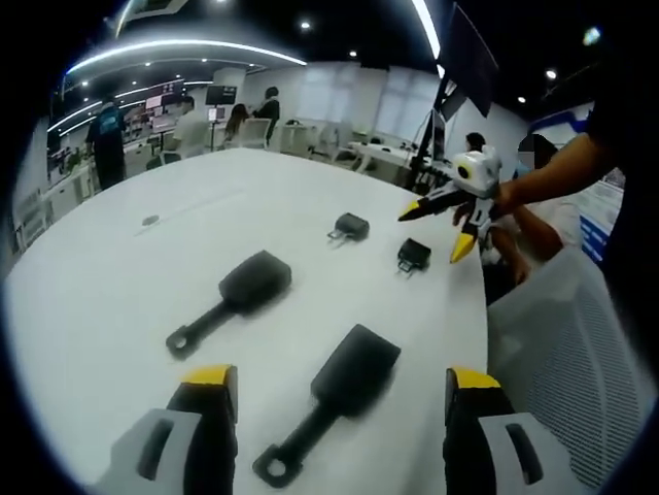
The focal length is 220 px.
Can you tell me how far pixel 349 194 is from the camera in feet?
1.879

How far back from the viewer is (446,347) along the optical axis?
0.220m

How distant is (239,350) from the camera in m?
0.173

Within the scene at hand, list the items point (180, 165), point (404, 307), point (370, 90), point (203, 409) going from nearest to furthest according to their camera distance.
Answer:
point (203, 409) < point (404, 307) < point (180, 165) < point (370, 90)

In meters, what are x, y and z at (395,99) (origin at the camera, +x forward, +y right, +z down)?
(3.790, 1.263, -3.707)

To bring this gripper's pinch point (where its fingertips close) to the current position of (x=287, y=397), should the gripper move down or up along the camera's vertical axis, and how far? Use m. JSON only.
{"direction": "down", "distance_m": 0.050}

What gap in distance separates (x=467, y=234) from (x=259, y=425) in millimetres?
341

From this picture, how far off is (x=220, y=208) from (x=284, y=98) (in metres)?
5.972

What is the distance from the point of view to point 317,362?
0.599 ft

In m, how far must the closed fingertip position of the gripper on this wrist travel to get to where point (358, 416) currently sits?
0.074

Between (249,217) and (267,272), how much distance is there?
192 millimetres

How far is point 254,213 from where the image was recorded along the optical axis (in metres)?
0.380

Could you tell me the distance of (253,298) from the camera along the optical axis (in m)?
0.210

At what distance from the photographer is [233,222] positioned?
0.343m

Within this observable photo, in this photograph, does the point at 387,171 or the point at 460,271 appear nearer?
the point at 460,271

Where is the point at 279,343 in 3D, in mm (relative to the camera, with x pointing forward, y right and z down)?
(190, -57, 75)

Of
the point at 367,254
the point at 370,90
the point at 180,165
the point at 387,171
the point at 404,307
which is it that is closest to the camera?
the point at 404,307

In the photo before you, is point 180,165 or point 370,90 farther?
point 370,90

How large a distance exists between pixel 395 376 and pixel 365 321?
72 millimetres

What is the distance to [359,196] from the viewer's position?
57.9 cm

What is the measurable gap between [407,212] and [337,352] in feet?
0.897

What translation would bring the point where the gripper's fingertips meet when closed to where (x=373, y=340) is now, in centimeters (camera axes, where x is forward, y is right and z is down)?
(6.3, 2.5, 0.8)

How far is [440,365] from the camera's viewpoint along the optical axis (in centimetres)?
19.8

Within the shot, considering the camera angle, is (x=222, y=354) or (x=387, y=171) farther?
(x=387, y=171)

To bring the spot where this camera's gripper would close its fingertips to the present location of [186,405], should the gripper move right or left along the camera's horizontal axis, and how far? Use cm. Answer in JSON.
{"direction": "left", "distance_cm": 6.4}

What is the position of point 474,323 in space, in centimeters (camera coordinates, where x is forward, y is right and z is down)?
(25.8, 18.9, 8.4)

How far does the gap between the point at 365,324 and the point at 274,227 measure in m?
0.225
